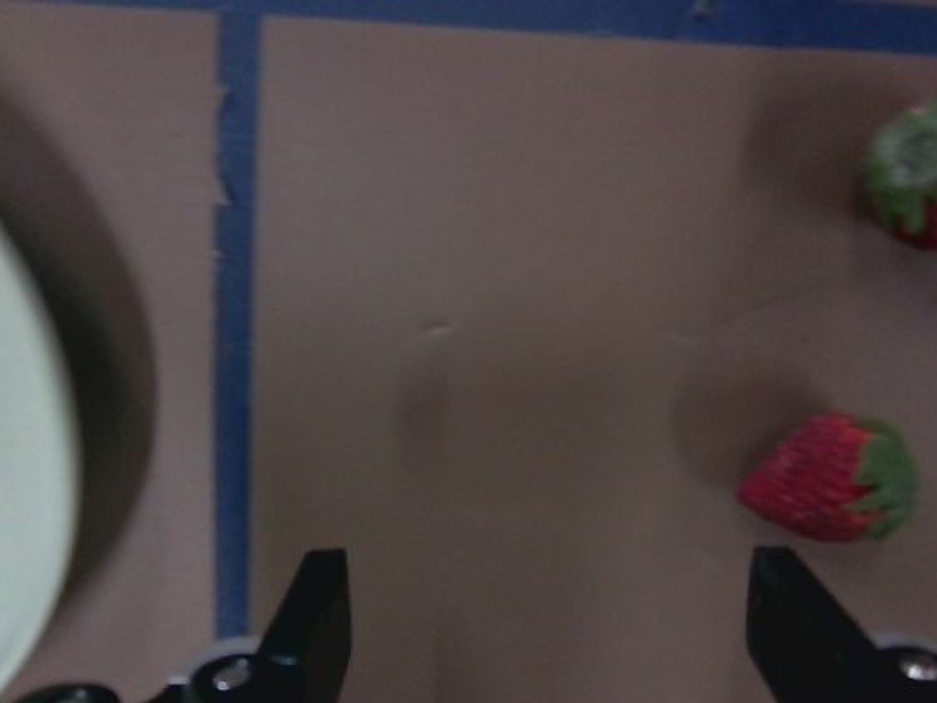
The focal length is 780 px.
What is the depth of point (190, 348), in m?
0.193
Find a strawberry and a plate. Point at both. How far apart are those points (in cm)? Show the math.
Strawberry: at (838, 482), depth ≈ 17.4 cm
Plate: at (10, 419), depth ≈ 18.6 cm
Offset across the image ≈ 19.3 cm
Depth offset = 18.6 - 17.4 = 1.2 cm
Straight-line distance = √(offset across the image² + depth offset²) = √(19.3² + 1.2²) = 19.3 cm
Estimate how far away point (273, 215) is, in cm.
18.4
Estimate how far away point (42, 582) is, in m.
0.189
